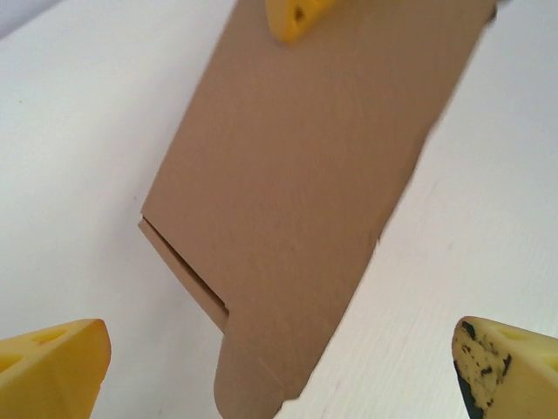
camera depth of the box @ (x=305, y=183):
12.0 centimetres.
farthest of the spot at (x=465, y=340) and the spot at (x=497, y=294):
The spot at (x=497, y=294).
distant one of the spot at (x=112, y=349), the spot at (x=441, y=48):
The spot at (x=112, y=349).
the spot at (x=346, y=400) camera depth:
21.1 centimetres.
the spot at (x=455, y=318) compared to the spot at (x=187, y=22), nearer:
The spot at (x=455, y=318).
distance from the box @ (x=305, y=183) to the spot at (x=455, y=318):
18.0 centimetres.
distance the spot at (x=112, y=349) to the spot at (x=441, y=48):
24.8 centimetres.
